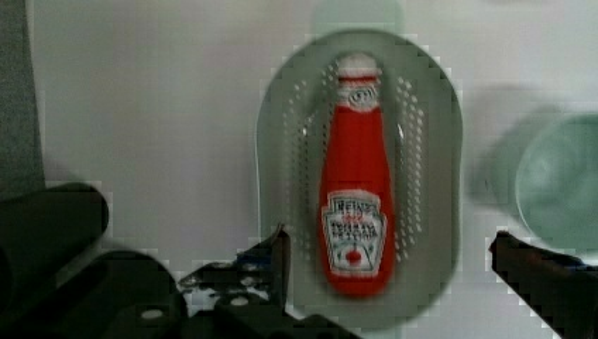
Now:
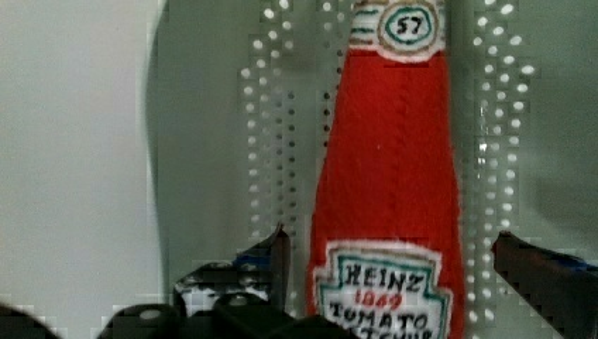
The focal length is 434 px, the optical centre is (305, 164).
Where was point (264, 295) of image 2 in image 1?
on the gripper
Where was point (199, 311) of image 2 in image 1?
on the gripper
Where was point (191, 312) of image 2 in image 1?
on the gripper
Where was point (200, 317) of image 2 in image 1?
on the gripper
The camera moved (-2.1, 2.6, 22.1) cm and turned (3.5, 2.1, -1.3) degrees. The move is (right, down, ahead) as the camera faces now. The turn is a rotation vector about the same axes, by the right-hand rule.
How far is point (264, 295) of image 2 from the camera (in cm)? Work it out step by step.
Match in image 1: it moves with the camera, so can't triangulate
Depth ~ 11.0 cm
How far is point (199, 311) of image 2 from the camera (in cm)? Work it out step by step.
Match in image 1: it moves with the camera, so can't triangulate
Depth ~ 11.0 cm
